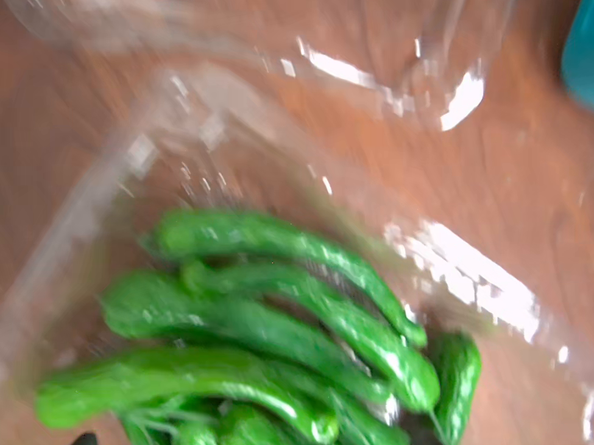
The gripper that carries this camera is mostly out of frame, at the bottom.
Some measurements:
Q1. What's the forward offset of the small green peppers seen at (251,341) from the fingertips along the tool axis? Give it in cm.
A1. around 4.1 cm

Q2. how far is the small green peppers seen at (251,341) off the gripper centerline, left or right? Give it in cm.
A2. 0.3 cm left

